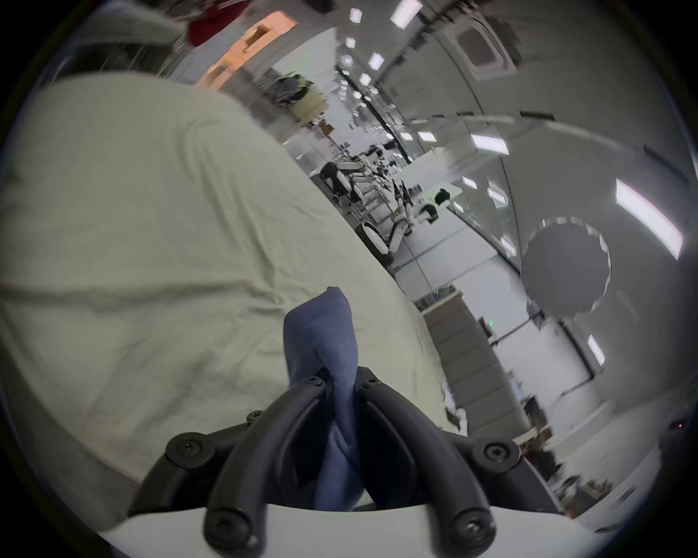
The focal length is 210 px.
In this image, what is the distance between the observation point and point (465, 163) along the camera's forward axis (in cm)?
514.9

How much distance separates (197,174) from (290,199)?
13.67 inches

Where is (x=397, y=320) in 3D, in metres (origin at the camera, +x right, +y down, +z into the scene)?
(0.212, 0.177, 0.883)

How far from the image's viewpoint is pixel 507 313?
6.46 m

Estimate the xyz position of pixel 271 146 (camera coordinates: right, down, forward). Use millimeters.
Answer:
(-342, -594, 749)

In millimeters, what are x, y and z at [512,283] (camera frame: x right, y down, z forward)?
(6801, 128, 6850)

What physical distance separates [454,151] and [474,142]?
1617 millimetres

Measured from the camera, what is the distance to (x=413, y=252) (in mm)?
3946

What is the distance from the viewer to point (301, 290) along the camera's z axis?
405 mm

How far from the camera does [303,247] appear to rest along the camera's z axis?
513 mm

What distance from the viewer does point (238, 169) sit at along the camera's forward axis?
43.0 cm

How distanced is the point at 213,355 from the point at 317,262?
374 millimetres

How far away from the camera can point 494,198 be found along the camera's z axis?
6.77 meters

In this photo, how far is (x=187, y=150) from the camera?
11.16 inches

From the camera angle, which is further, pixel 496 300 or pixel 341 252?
pixel 496 300

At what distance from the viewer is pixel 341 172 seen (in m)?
3.60

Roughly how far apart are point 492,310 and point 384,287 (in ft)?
27.27

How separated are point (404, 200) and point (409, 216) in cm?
22.3

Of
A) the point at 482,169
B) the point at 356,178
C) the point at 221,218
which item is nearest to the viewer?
the point at 221,218

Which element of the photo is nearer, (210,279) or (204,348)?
(204,348)

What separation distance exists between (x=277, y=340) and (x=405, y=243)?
4.34 m

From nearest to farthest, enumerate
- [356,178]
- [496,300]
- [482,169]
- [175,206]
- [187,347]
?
[187,347] < [175,206] < [356,178] < [482,169] < [496,300]
